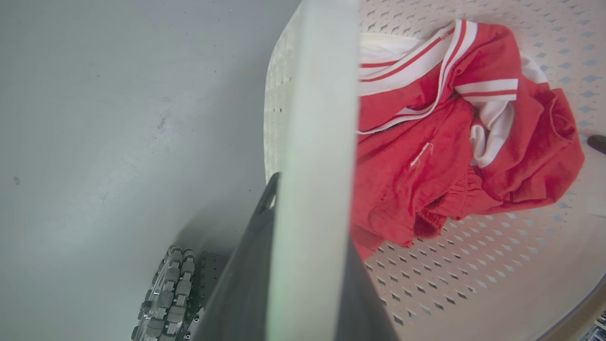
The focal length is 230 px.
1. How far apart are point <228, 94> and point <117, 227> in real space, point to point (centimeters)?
31.6 centimeters
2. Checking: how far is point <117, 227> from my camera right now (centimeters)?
41.2 centimeters
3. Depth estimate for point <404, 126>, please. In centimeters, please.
22.8 centimeters
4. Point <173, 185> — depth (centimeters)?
42.3 centimeters
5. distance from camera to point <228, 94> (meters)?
0.401 meters
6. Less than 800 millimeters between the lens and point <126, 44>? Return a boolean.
True
